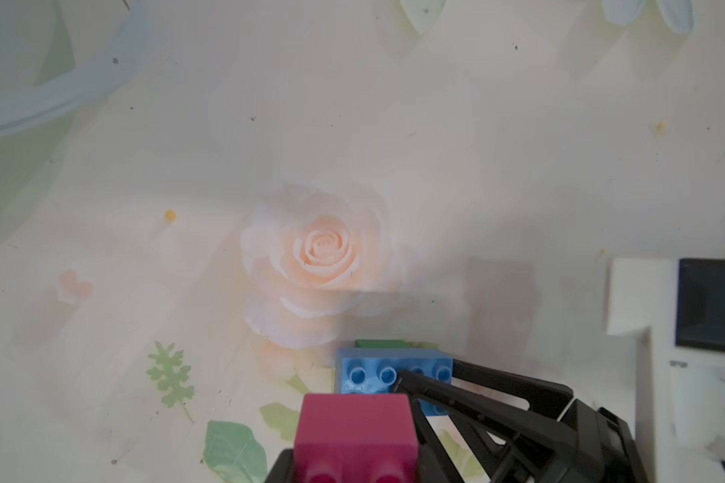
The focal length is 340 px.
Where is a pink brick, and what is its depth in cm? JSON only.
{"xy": [355, 429], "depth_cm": 8.9}
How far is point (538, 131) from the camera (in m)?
0.242
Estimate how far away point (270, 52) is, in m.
0.198
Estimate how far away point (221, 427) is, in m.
0.202
